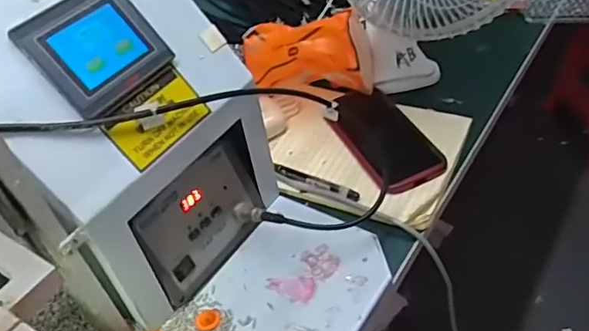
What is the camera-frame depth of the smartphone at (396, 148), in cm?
64.4
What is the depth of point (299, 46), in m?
0.62
